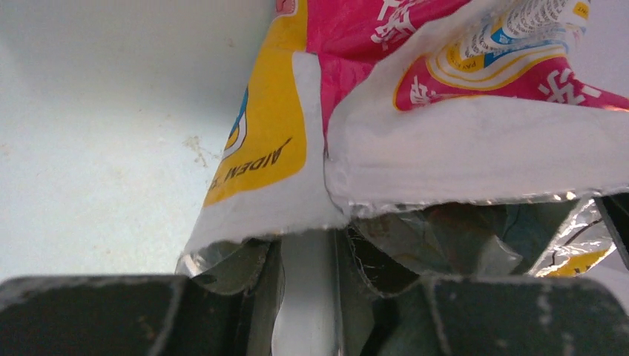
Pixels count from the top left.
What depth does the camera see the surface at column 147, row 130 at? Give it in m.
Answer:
0.188 metres
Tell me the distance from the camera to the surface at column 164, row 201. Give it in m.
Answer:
0.207 metres
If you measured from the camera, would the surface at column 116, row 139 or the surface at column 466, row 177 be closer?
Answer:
the surface at column 466, row 177
